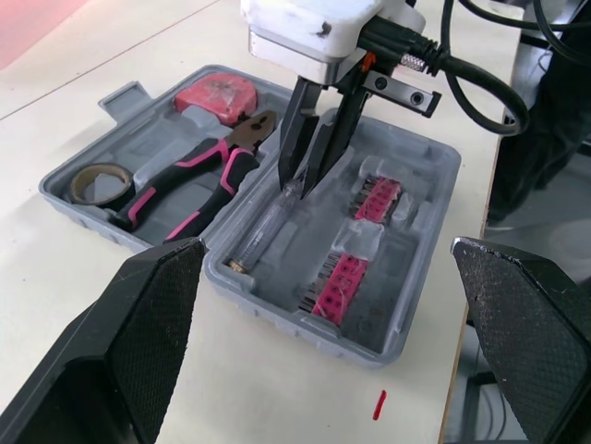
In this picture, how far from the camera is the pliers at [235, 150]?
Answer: 269 mm
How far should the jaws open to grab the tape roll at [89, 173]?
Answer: 41 mm
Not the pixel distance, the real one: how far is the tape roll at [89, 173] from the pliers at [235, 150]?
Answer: 101 mm
